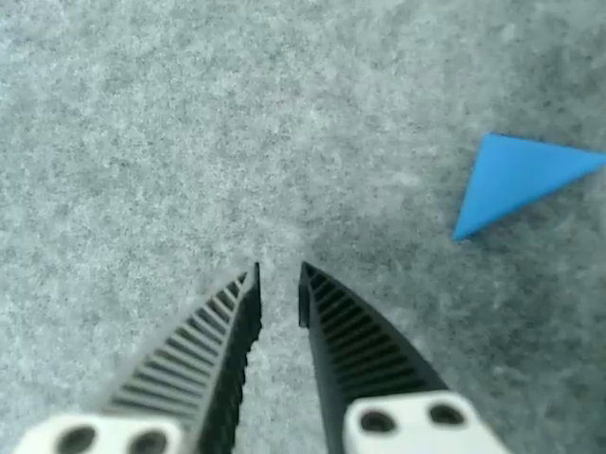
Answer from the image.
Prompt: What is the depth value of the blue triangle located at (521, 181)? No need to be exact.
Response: 12 cm

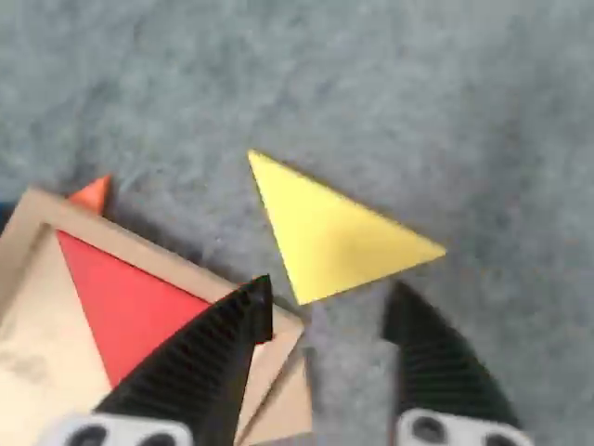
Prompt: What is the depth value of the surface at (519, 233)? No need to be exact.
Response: 21 cm

